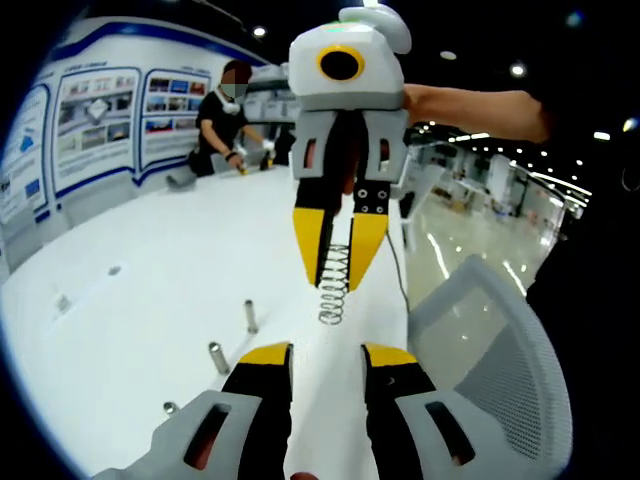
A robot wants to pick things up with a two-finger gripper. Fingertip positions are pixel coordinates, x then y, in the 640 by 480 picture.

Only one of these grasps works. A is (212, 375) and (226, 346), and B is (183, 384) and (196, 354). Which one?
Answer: A

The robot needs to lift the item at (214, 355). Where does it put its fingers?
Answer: [[205, 365], [233, 355]]

